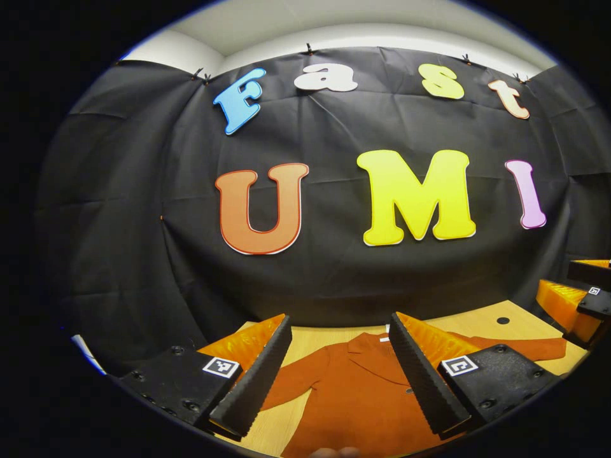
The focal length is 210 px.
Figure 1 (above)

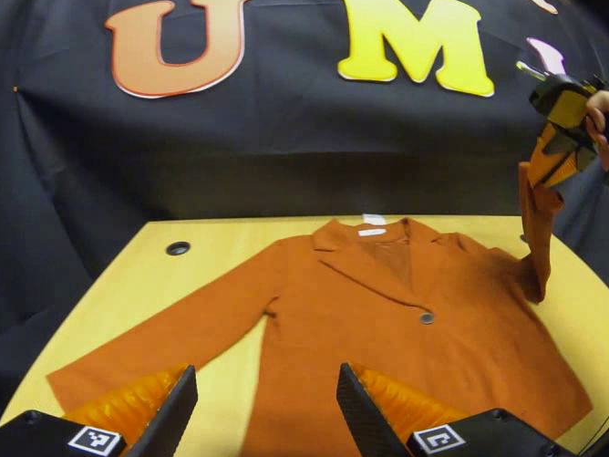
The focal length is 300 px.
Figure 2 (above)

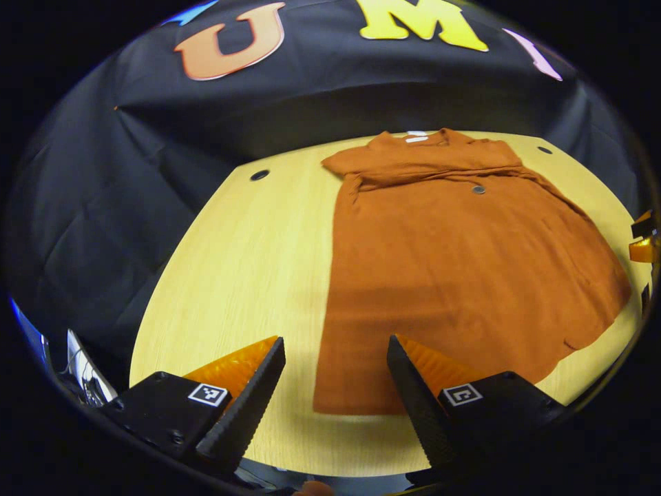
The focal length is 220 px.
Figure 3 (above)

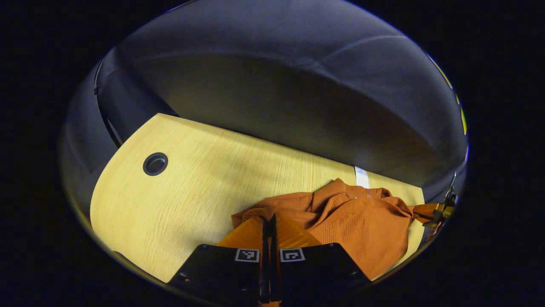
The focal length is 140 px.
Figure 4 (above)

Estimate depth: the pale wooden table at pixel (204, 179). about 21.1 cm
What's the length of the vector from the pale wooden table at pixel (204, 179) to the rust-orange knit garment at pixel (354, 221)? about 27.2 cm
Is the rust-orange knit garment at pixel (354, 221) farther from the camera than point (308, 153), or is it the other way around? point (308, 153)
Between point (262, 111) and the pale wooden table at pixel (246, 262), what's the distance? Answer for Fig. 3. about 48.0 cm
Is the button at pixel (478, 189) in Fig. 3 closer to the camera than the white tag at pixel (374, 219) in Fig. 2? yes
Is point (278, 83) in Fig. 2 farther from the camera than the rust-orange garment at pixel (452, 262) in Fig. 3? yes
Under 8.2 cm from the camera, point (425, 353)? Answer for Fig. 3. no
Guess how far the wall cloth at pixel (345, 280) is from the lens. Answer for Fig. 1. about 56.3 cm
